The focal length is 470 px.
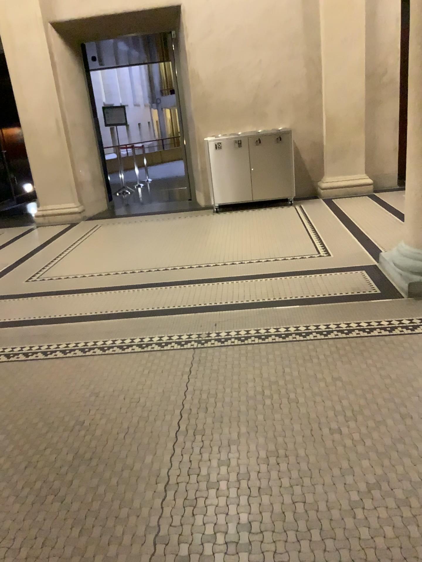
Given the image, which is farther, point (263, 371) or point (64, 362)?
point (64, 362)

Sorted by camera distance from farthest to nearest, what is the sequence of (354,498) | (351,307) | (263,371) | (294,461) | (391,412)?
(351,307) > (263,371) > (391,412) > (294,461) > (354,498)

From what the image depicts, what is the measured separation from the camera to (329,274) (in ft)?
12.5

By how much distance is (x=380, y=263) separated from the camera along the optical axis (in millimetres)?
3752

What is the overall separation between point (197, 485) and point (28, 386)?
1.30m

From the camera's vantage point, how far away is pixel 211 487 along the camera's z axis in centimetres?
178

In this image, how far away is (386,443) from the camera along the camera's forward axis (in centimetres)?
190

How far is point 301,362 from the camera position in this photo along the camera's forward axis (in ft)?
8.43

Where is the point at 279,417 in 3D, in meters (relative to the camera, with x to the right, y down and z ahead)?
(0.31, 0.65, 2.13)

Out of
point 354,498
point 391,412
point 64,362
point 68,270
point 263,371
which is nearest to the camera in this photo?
point 354,498

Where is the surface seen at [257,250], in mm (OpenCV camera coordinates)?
(470, -245, 4684)

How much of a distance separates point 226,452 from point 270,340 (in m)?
1.02

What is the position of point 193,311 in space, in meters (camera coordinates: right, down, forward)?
(-0.12, 0.27, 3.40)

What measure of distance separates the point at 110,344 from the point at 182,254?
6.20 ft

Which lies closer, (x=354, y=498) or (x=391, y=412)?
(x=354, y=498)

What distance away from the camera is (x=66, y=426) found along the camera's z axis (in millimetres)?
2234

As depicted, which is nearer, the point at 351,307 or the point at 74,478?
the point at 74,478

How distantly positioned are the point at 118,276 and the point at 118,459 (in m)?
2.47

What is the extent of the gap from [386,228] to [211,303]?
224 centimetres

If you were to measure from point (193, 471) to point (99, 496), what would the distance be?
1.22 feet

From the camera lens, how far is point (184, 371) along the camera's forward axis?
8.63 feet

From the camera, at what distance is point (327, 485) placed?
1729 millimetres

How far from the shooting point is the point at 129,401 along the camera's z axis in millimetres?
2381
